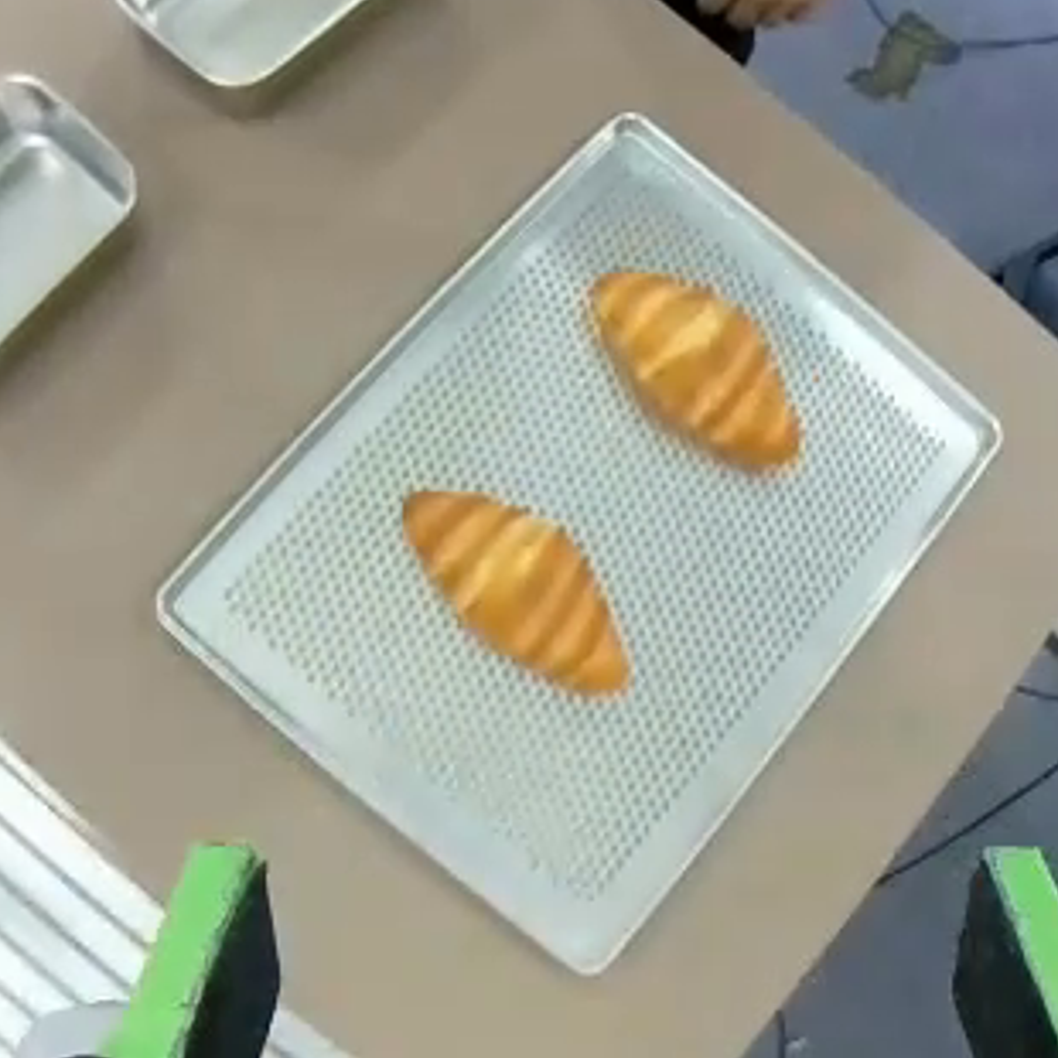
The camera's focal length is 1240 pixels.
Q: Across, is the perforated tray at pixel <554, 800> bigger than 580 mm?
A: no
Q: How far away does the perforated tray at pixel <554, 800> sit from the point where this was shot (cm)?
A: ~64.4 cm
